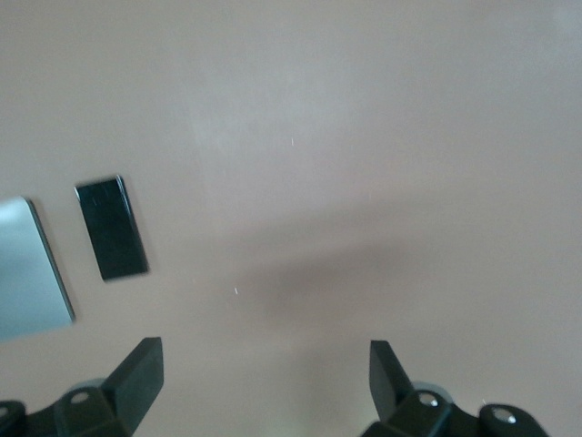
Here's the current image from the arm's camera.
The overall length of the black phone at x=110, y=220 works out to 15.1 cm.
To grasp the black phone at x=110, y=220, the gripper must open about 7.7 cm.
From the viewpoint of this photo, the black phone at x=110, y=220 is 54.1 cm away.
